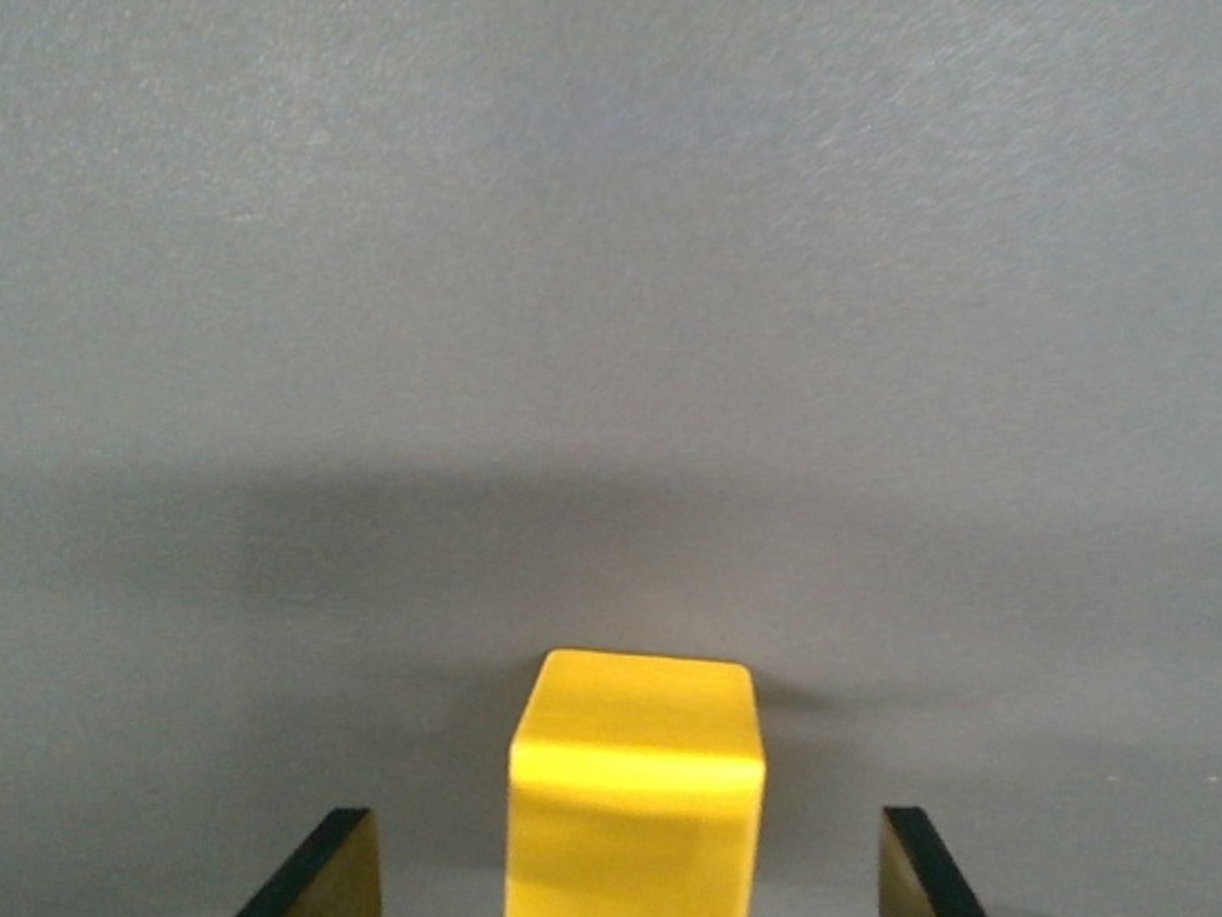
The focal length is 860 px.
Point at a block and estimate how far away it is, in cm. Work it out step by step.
Location: (634, 807)
Edge pixels: (507, 797), (760, 819)
Size in pixels = √((760 - 507)² + (819 - 797)²) = 254 px
Actual size ≈ 4.7 cm
Distance from the camera = focal length × actual size / size in pixels = 860 × 4.7 / 254 = 15.9 cm
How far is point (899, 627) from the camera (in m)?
0.209
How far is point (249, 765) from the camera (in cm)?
21.8
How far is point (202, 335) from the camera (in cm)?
19.3
